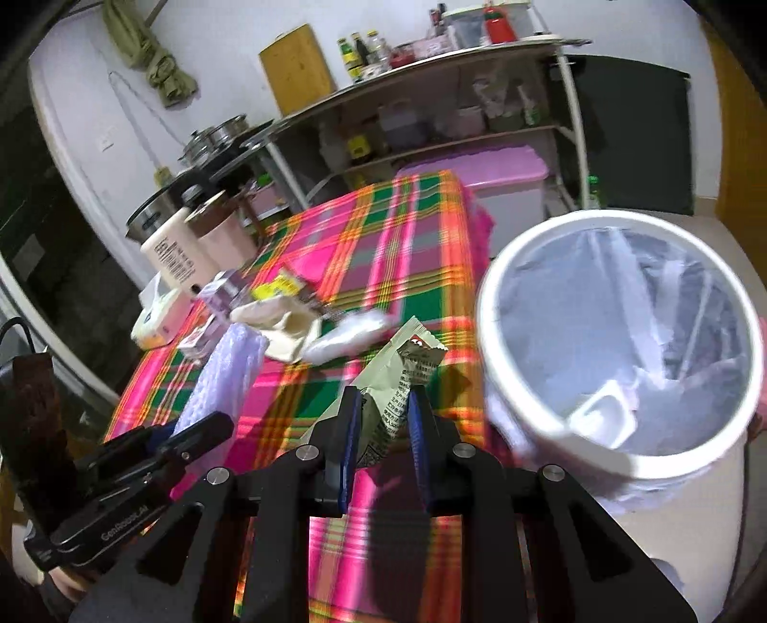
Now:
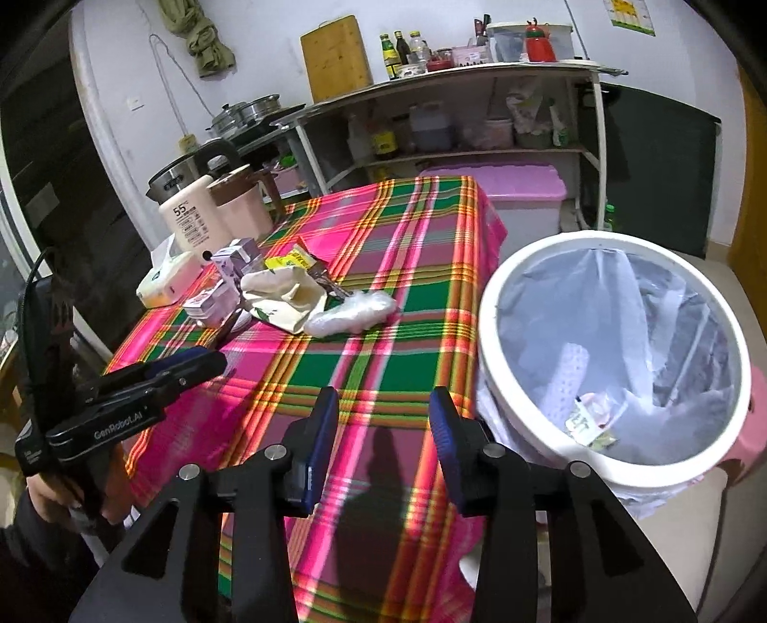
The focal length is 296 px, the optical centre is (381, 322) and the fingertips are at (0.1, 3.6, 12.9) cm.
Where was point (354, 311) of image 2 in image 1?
[349, 334]
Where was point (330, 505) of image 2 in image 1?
[355, 537]
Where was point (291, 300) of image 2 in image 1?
[284, 329]
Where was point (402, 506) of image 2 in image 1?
[425, 529]
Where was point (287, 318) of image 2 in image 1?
[283, 348]
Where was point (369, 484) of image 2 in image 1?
[391, 512]
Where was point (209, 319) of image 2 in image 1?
[205, 357]
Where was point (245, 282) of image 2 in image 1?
[235, 317]
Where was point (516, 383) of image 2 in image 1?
[523, 382]
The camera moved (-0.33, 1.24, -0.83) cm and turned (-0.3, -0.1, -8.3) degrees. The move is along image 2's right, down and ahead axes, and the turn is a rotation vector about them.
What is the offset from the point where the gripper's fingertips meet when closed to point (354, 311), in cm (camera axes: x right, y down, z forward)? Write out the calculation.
In image 1: (349, 334)
Lens distortion: small
Corrected for the turn = (349, 334) rotated by (0.3, 0.1, 8.3) degrees = (348, 328)
Parallax in y = 328 - 311 = 17 px
Pixels from centre = 328 - 322 = 6 px
Depth = (focal length * move down - pixels from centre * move ahead) / parallax = (296 * 1.24 - 6 * (-0.83)) / 17 = (367.04 - (-4.98)) / 17 = 372.02 / 17 = 21.9 cm
Right of the camera = (x - centre x) * depth / focal length = (354 - 381) * 21.9 / 296 = -2.0 cm
Down from the camera = (y - centre y) * depth / focal length = (311 - 322) * 21.9 / 296 = -0.8 cm
Offset = (right, down, depth) - fingertips = (-2.0, -0.8, 21.9) - (0.1, 3.6, 12.9) = (-2.1, -4.4, 9.0) cm
Would the fingertips close on that exact spot? no
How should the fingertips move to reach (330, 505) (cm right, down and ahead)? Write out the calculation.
In image 1: (355, 537)
Lens distortion: too large to triangulate
Estimated depth ≈ 14.0 cm
Right of the camera ≈ -2.8 cm
Down from the camera ≈ 10.2 cm
Offset = (right, down, depth) - fingertips = (-2.8, 10.2, 14.0) - (0.1, 3.6, 12.9) = (-2.9, 6.6, 1.1) cm
Would the fingertips close on that exact spot? no
